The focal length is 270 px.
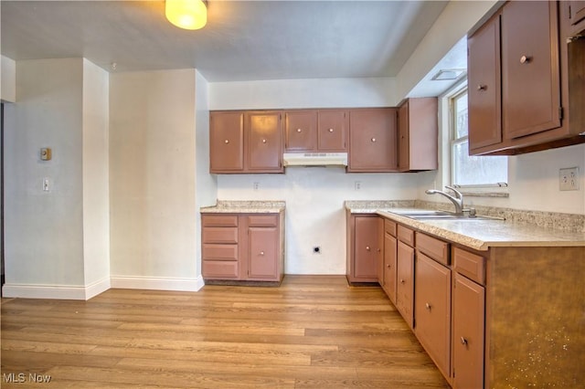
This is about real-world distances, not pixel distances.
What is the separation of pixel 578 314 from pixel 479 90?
4.02 ft

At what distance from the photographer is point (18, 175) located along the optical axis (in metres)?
2.80

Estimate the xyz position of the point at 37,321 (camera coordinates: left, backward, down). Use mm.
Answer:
(2164, -2279, 1080)

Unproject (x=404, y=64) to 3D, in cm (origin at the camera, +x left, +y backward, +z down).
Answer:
(-121, -291, -141)

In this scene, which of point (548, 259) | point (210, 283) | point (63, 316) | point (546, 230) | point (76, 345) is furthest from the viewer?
point (210, 283)

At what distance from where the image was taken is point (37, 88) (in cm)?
279

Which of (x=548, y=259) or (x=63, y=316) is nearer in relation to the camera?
(x=548, y=259)

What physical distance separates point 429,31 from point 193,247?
121 inches

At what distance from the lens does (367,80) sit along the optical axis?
328 cm

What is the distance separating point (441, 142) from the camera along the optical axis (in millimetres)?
2811

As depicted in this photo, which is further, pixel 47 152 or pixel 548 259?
pixel 47 152

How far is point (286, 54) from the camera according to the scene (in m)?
2.69

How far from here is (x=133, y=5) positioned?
6.42 feet

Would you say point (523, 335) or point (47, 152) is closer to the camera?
point (523, 335)

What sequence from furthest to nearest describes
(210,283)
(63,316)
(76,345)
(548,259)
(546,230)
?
1. (210,283)
2. (63,316)
3. (76,345)
4. (546,230)
5. (548,259)

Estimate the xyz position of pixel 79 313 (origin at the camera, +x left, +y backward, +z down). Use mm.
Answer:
(1937, -2441, 1082)

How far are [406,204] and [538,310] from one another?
2.40m

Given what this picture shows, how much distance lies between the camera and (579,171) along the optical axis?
4.40ft

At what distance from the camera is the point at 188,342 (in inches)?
76.6

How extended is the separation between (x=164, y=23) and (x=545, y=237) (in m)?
2.83

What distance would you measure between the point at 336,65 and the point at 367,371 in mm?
2808

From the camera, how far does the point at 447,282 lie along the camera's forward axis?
144 cm

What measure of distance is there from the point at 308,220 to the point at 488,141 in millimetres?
2278
